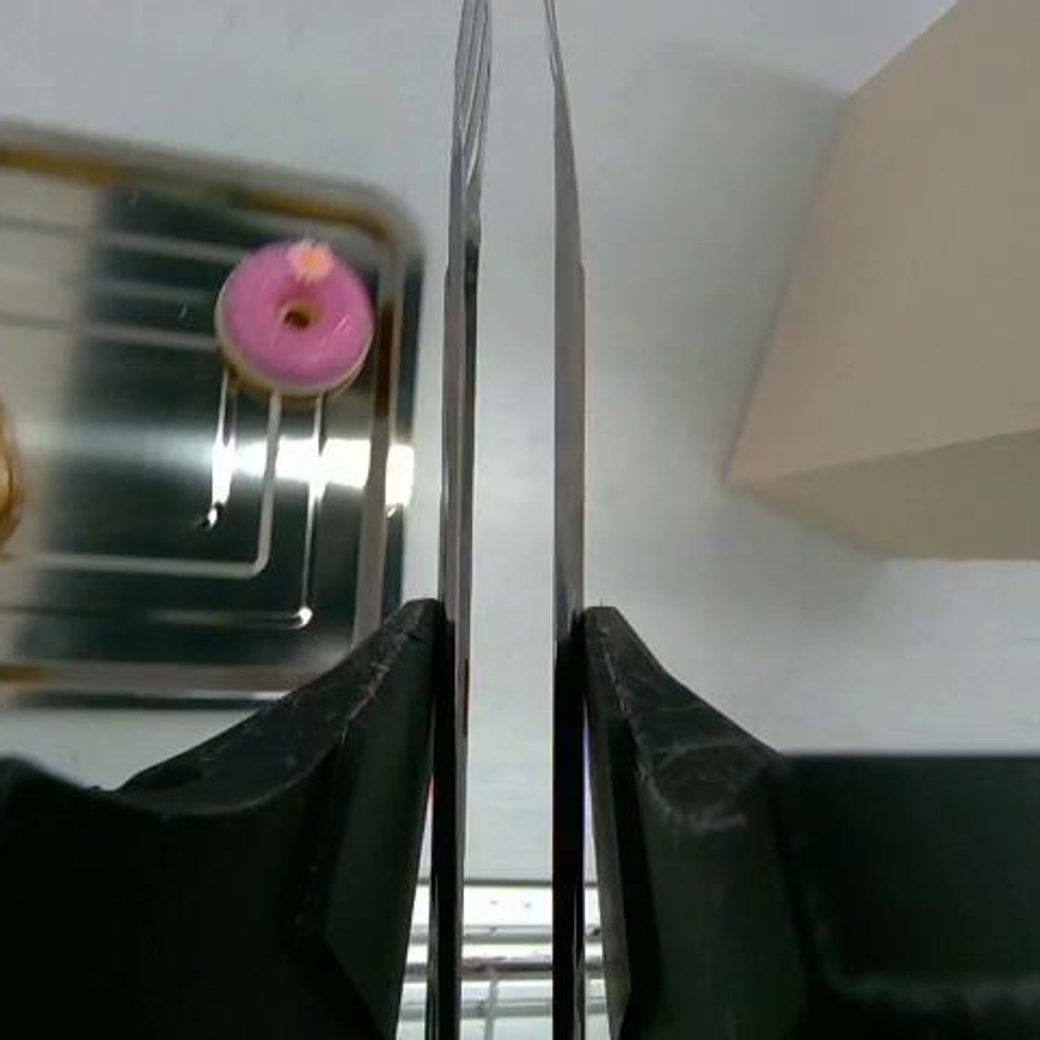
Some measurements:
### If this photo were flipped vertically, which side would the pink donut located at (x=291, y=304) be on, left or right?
Left

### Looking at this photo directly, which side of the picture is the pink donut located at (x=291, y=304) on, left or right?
Left

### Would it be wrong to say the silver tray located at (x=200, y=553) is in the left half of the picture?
No

